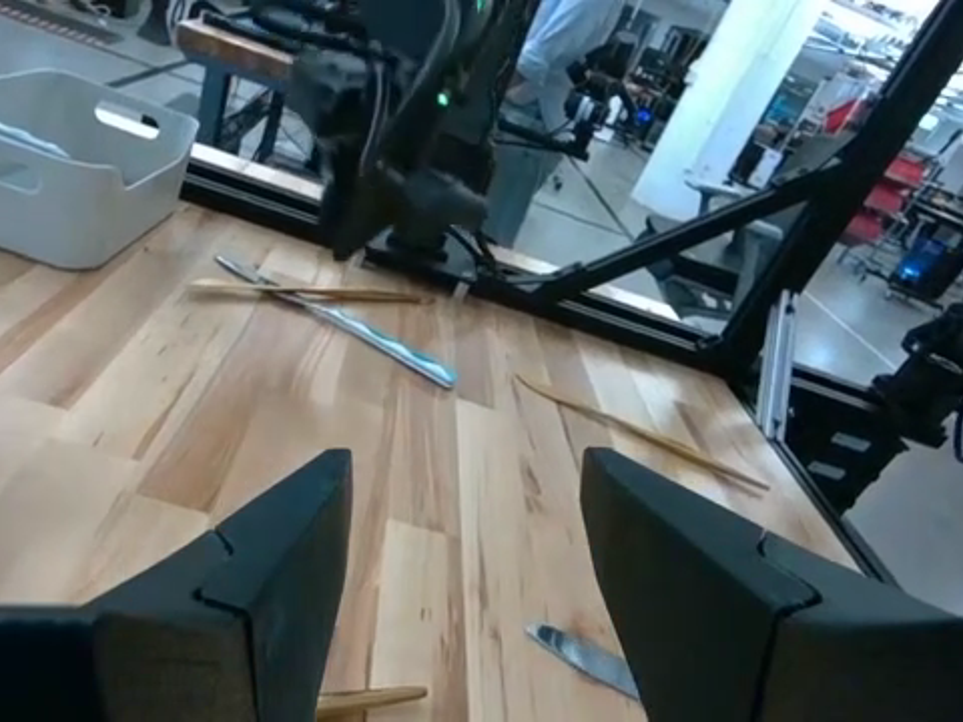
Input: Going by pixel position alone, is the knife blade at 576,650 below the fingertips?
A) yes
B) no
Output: A
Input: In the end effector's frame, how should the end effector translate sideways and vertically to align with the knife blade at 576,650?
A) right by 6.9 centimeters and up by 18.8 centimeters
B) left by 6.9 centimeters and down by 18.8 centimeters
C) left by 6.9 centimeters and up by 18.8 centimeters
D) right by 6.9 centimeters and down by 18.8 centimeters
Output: D
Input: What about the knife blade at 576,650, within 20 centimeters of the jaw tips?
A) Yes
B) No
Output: B
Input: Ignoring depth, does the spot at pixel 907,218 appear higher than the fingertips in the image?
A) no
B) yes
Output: B
